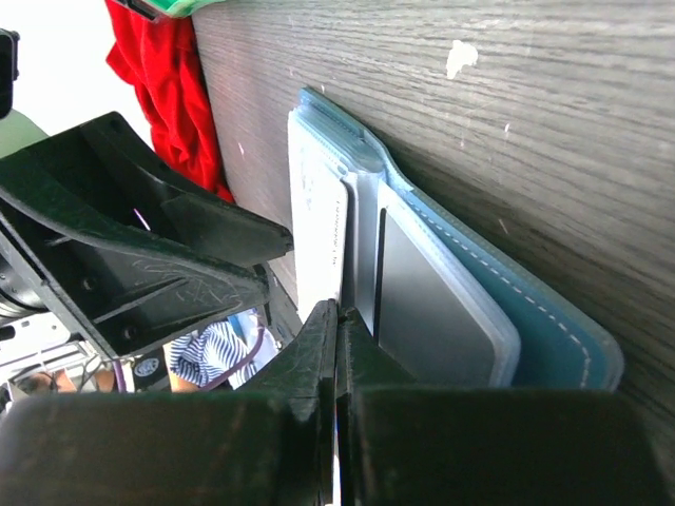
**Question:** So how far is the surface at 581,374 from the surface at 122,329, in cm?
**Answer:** 19.8 cm

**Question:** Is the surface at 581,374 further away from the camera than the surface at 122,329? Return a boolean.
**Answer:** False

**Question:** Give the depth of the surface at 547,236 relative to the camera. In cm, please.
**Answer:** 8.8 cm

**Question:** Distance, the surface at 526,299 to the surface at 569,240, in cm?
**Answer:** 1.3 cm

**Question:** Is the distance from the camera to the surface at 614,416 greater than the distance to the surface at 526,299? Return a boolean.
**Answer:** False

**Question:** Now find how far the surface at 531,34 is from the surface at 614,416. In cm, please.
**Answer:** 6.9 cm

